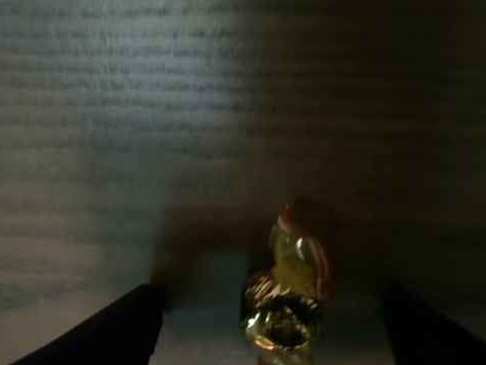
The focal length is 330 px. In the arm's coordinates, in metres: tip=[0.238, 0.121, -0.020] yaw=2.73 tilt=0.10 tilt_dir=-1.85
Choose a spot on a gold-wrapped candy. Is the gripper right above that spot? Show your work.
Gold-wrapped candy: pixel (291, 284)
Where the gripper would land: (277, 287)
Offset right in the image ≈ 0.003 m
Offset up in the image ≈ 0.012 m
Image right, in the arm's axes = (cos(yaw), sin(yaw)) = (cos(2.73), sin(2.73)) = (-0.916, 0.400)
Image up, in the arm's axes = (-sin(yaw), cos(yaw)) = (-0.400, -0.916)
Move = offset right × image right + offset up × image up = 0.003 × (-0.916, 0.400) + 0.012 × (-0.400, -0.916) = (-0.008, -0.010) m
New position = tip + move = (0.238, 0.121) + (-0.008, -0.010) = (0.230, 0.111) m
Distance to move = √((-0.008)² + (-0.010)²) = 0.013 m
Lined up (within 0.02 m)? 0.013 < 0.02, so yes
